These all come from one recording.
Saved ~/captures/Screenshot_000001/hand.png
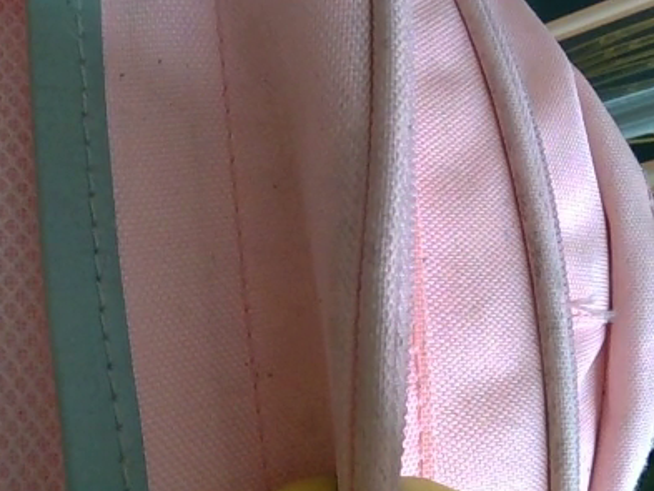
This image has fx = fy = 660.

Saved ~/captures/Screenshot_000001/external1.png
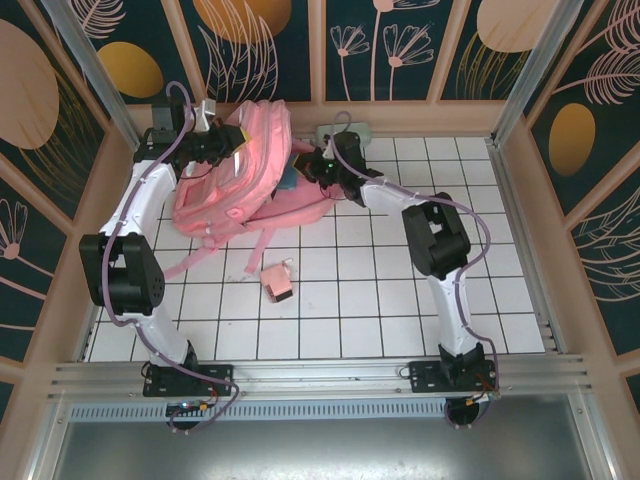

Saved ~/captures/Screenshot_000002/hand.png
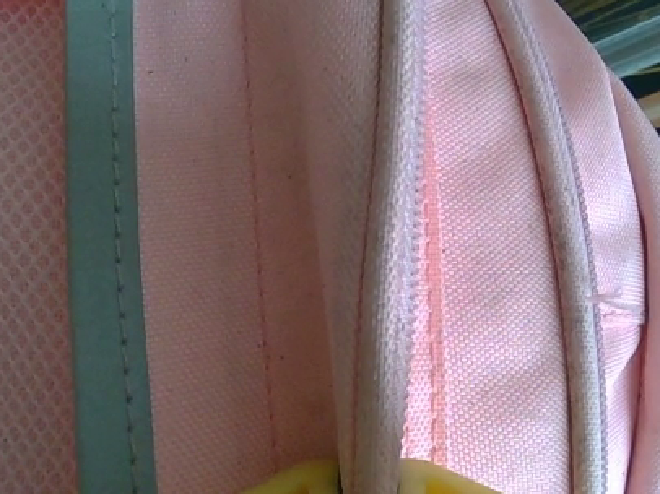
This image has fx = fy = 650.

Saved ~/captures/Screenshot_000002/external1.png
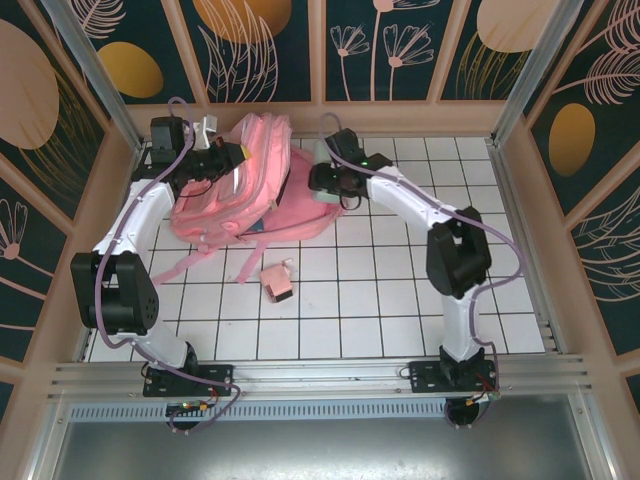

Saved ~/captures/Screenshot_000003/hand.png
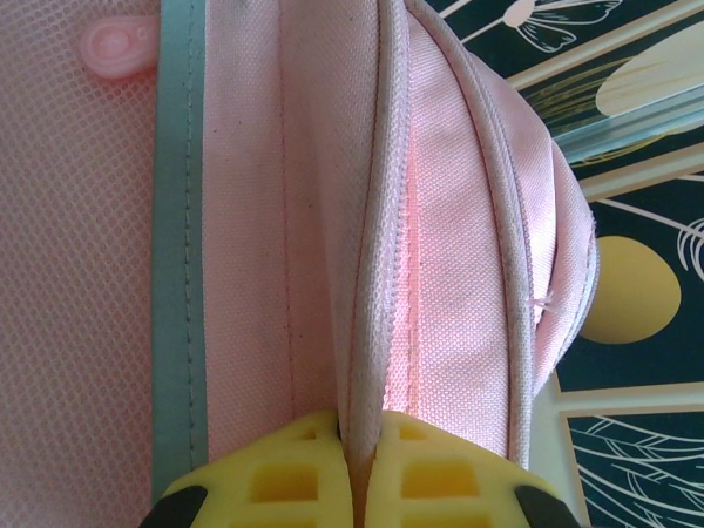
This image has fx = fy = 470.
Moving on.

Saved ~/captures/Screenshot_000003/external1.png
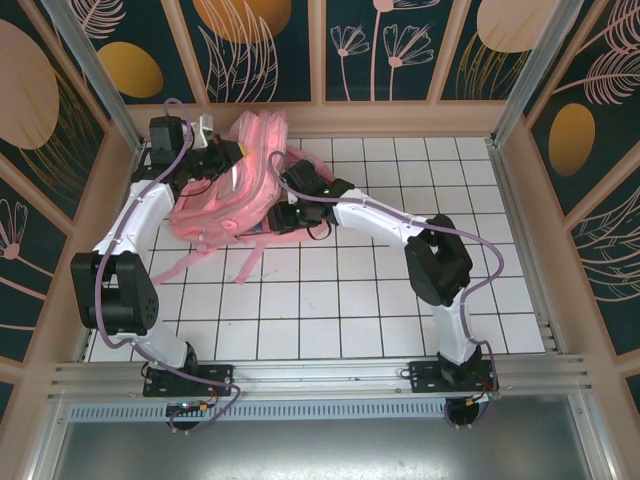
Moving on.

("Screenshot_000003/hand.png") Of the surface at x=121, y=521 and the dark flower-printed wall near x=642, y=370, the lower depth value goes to the surface at x=121, y=521.
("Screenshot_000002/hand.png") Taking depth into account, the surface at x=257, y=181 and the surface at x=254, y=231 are 0.9 cm apart.
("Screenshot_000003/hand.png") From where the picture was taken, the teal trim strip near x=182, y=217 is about 9.4 cm away.
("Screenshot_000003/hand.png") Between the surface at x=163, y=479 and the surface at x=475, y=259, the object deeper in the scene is the surface at x=475, y=259.
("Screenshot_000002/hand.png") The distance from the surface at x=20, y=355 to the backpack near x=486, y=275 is 9.2 cm.
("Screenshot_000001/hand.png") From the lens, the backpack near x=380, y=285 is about 8.6 cm away.
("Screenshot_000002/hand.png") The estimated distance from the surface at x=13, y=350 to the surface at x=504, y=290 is 9.6 cm.
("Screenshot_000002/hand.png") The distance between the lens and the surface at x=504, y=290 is 13.9 cm.
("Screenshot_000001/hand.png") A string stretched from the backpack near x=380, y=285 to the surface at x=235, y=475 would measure 3.8 cm.
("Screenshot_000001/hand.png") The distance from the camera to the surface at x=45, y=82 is 10.1 cm.
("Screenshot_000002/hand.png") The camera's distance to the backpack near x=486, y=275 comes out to 13.9 cm.
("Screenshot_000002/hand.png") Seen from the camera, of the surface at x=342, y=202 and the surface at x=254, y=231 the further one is the surface at x=254, y=231.
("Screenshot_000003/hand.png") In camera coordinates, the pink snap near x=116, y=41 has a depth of 9.9 cm.
